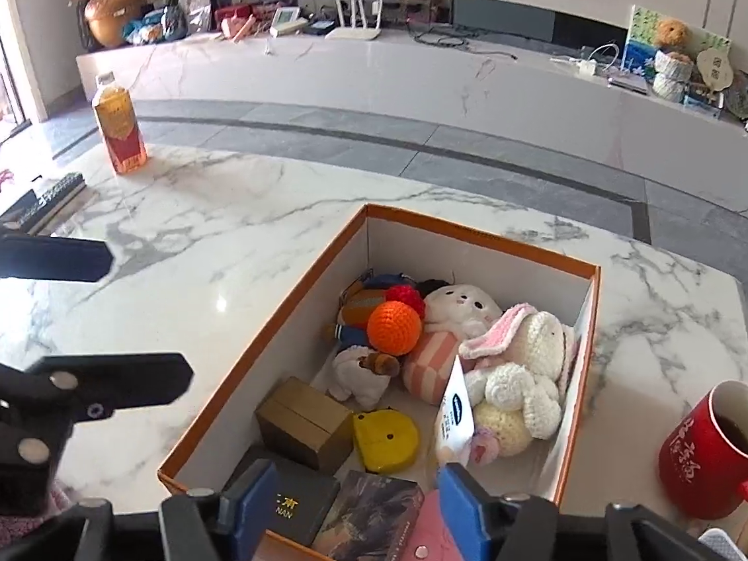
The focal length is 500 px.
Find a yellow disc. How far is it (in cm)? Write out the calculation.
Position in the image: (385, 438)
Opposite edges: (355, 446), (420, 436)
Apparent size = √((420 - 355)² + (446 - 436)²) = 66 px
True size ≈ 5.2 cm
Distance = focal length · true size / apparent size = 500 · 5.2 / 66 = 39.4 cm
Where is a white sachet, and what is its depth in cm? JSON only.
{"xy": [456, 412], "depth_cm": 31.0}
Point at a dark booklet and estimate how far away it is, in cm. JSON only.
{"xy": [369, 521], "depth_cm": 32.4}
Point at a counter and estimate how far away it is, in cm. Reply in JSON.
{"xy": [210, 240], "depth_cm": 59.5}
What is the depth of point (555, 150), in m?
1.595
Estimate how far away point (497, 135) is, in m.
1.654
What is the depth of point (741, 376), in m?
0.434
